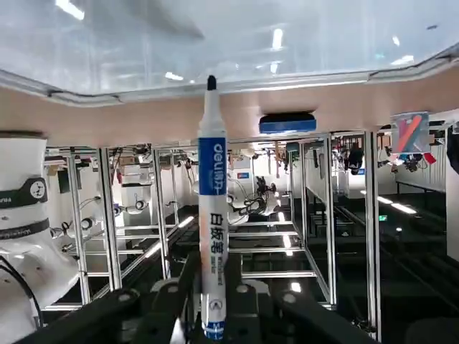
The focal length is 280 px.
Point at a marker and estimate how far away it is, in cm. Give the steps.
Pixel: (212, 132)
Edges: (199, 207), (227, 207)
Size in the image = 227 - 199 = 28 px
True size ~ 1.3 cm
Distance from the camera = focal length * true size / size in the image = 280 * 1.3 / 28 = 13.0 cm
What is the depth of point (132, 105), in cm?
32.9
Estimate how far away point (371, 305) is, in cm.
119.6
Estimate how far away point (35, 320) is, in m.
0.569
